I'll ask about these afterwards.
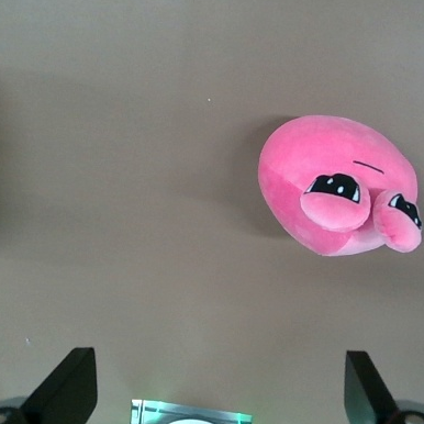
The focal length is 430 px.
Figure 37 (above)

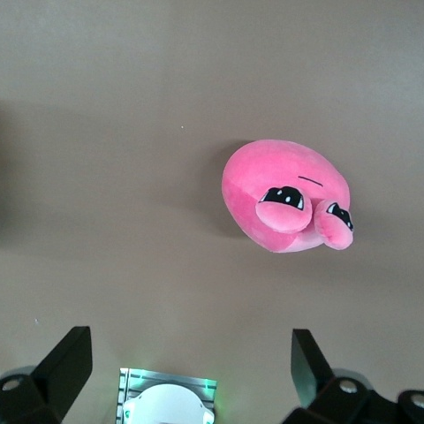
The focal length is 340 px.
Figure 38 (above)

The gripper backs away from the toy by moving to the left.
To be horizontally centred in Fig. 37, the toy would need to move left.
